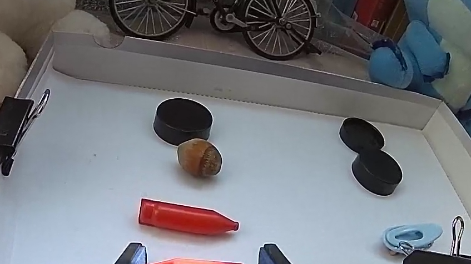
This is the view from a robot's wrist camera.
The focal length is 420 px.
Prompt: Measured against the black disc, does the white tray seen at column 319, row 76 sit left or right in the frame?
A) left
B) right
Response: B) right

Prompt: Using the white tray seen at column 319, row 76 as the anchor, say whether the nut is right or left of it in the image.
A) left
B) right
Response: A) left

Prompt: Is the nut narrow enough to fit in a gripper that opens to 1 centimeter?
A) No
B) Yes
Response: A) No

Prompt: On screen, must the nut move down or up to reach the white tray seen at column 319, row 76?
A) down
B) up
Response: B) up

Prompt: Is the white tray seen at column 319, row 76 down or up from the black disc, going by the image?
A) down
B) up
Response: B) up

